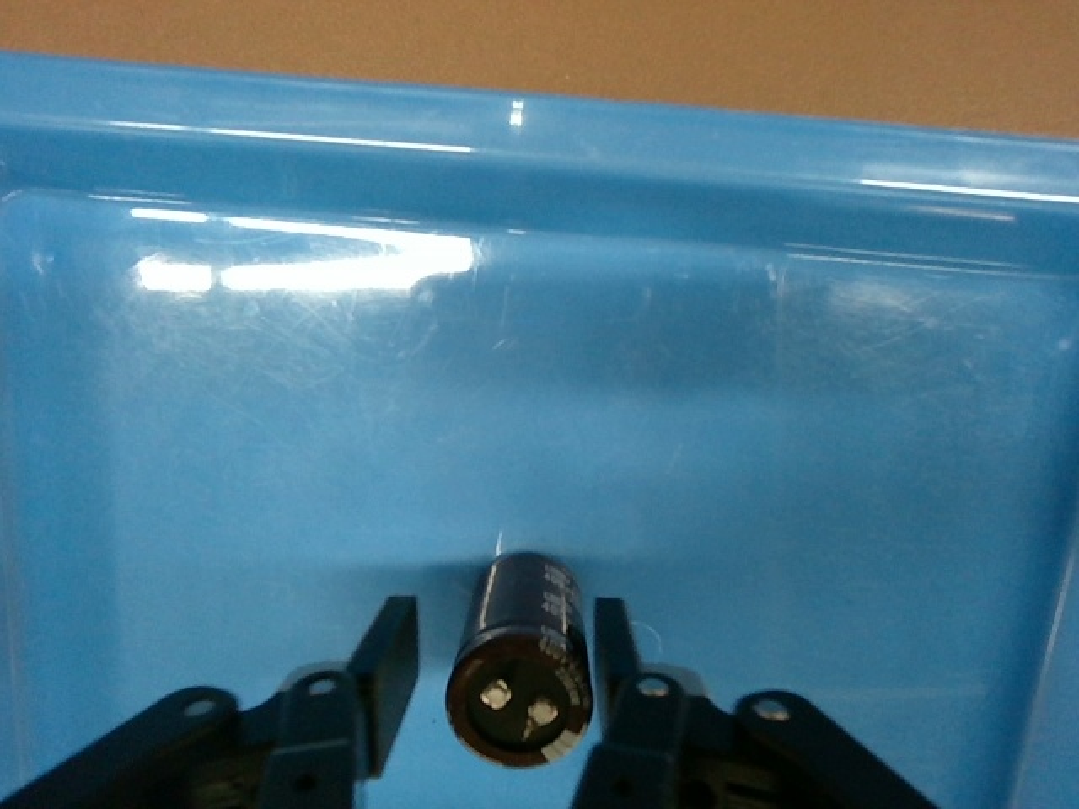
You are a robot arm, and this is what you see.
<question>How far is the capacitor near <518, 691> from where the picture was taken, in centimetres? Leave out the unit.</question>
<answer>13.1</answer>
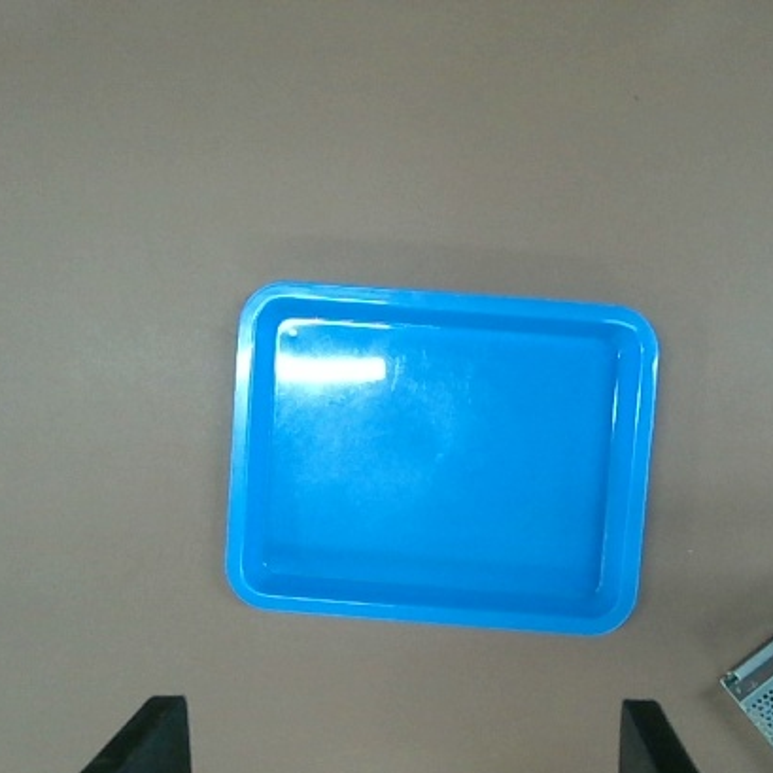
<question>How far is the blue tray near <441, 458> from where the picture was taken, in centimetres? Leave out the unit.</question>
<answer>61.2</answer>
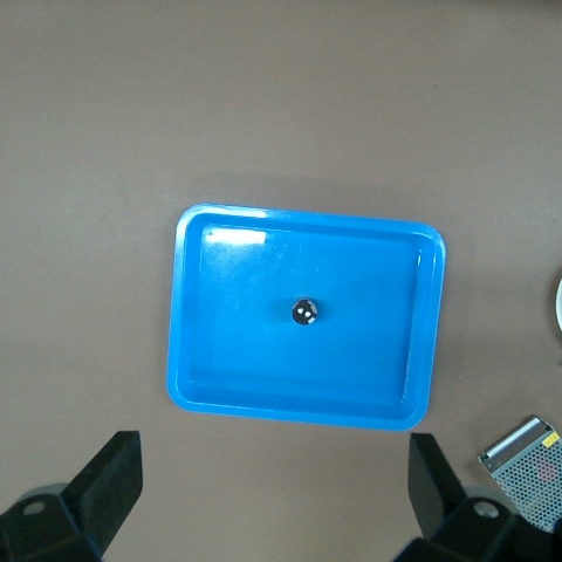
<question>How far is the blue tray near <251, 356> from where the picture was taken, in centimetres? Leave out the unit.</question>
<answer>59.9</answer>
